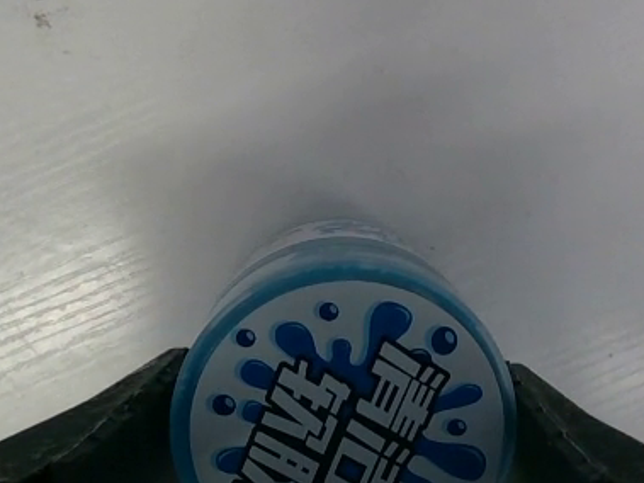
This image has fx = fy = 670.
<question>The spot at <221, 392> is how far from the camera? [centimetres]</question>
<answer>11.6 centimetres</answer>
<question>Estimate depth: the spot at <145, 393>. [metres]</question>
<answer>0.118 metres</answer>
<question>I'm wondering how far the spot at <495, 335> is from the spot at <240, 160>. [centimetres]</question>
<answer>9.5 centimetres</answer>
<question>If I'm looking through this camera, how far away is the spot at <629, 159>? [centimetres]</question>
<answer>20.7 centimetres</answer>
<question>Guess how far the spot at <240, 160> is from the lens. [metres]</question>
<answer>0.194 metres</answer>
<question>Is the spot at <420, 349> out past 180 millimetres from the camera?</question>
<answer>no</answer>
